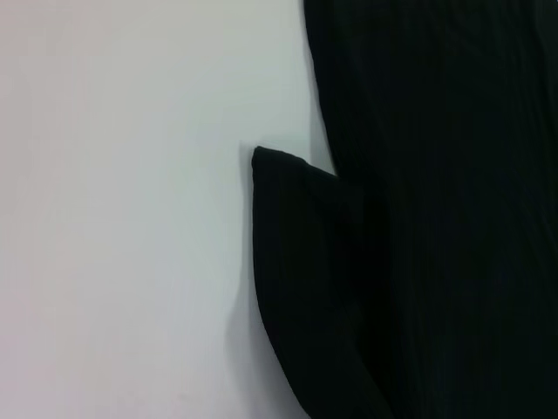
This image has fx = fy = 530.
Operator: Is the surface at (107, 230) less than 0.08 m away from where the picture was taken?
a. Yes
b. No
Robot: b.
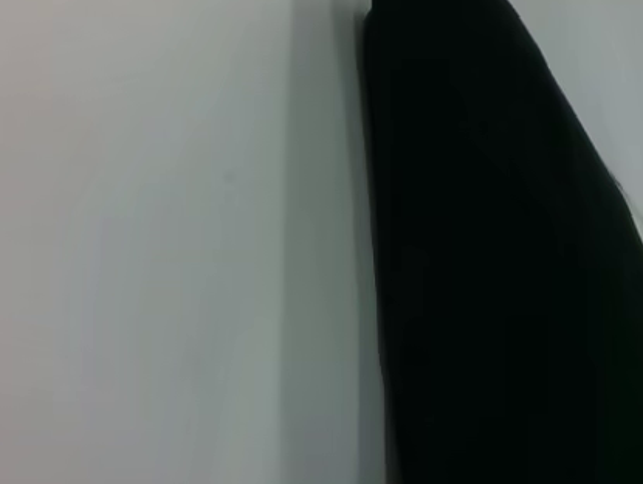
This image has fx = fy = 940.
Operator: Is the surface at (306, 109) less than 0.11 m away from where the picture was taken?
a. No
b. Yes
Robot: a.
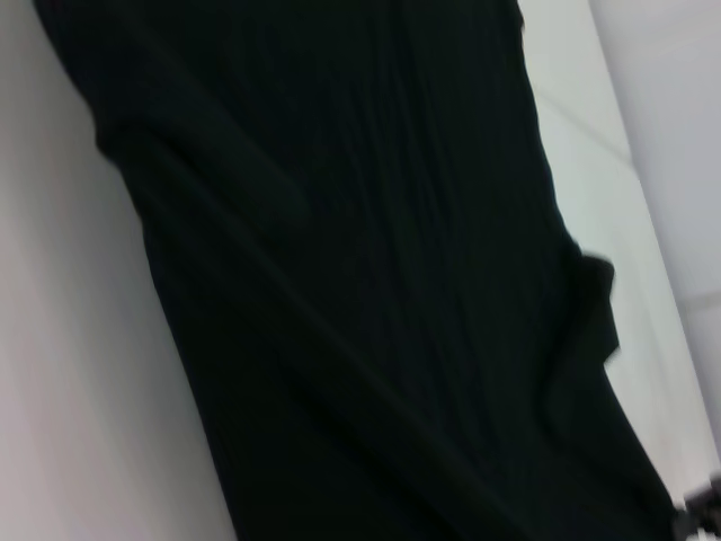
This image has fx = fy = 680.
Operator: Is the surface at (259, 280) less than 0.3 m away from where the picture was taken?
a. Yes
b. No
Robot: a.
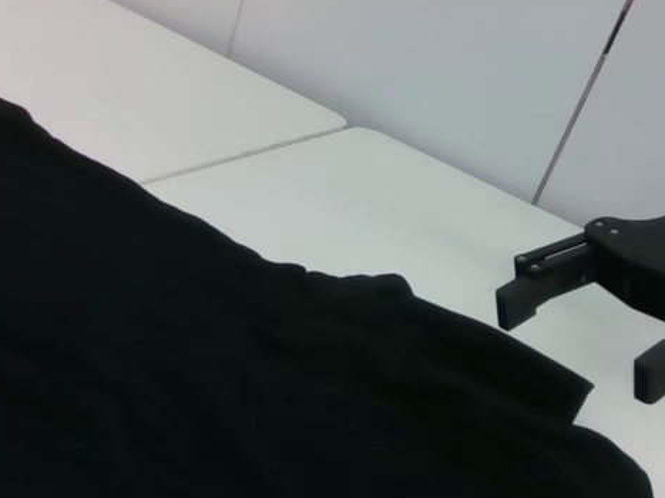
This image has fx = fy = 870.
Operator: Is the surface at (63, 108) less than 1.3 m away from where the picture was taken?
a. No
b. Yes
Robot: b.
